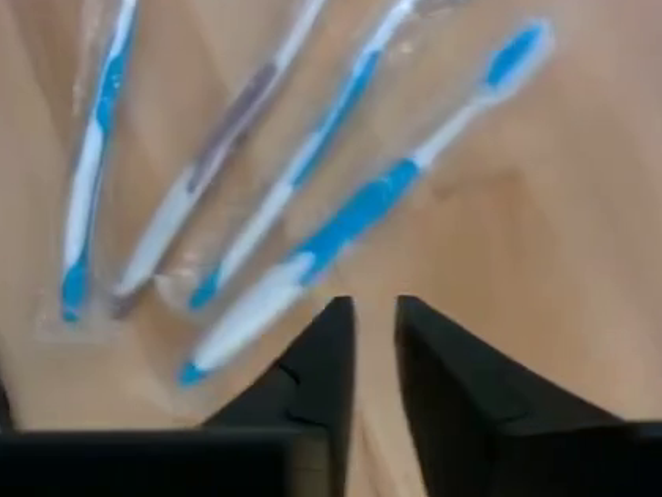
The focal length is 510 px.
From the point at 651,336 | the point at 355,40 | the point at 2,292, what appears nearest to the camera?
the point at 651,336

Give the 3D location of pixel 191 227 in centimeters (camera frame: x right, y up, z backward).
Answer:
(-5.5, 0.8, -20.3)

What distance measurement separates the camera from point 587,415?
61 mm

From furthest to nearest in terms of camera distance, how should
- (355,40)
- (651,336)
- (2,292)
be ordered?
(2,292) > (355,40) > (651,336)

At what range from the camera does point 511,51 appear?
0.593 ft

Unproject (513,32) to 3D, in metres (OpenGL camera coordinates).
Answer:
(0.068, 0.080, -0.187)

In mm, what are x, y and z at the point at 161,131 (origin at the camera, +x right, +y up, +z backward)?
(-69, 48, -210)

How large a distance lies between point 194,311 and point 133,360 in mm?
33

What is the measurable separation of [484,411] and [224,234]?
15.2 cm

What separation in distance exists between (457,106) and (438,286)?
0.066 metres

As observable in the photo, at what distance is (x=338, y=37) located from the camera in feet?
0.649

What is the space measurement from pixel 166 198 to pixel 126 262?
1.21 inches

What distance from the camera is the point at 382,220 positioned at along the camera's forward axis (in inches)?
7.52

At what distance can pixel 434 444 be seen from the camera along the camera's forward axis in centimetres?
8.2

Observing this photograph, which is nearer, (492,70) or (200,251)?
(492,70)

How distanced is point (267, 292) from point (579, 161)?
12.2 centimetres

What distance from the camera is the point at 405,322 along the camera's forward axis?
0.312ft

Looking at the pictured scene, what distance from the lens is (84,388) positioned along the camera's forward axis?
210 mm

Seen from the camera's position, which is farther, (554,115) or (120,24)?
(120,24)

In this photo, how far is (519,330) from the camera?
0.182 meters

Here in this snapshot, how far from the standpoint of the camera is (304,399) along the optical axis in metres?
0.064

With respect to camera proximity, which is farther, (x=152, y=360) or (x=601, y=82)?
(x=152, y=360)

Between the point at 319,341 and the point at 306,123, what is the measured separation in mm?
131
